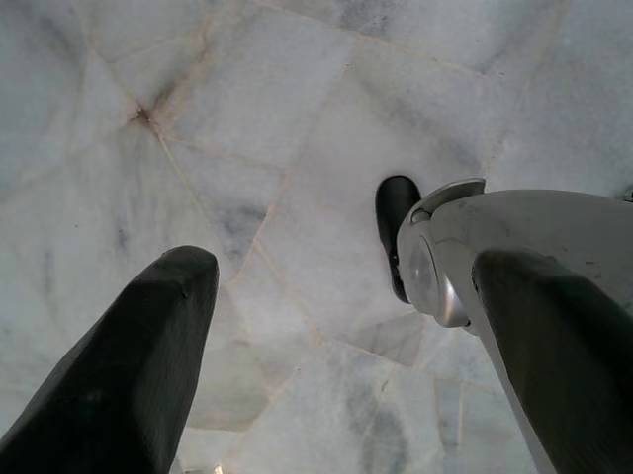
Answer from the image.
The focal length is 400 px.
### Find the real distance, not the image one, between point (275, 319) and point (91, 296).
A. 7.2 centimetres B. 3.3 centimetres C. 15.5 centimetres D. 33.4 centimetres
D. 33.4 centimetres

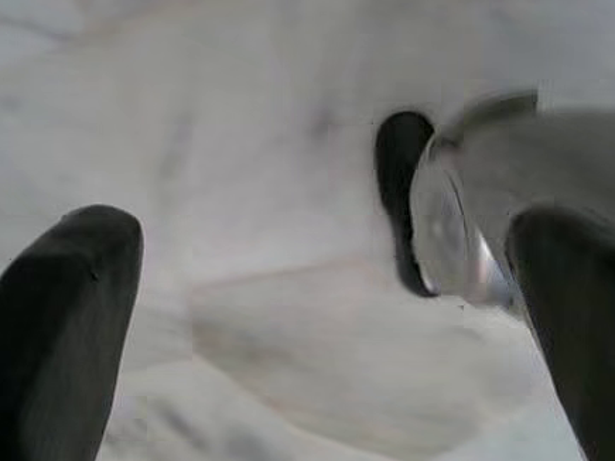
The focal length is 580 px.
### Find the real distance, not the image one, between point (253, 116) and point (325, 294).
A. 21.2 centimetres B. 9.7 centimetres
A. 21.2 centimetres

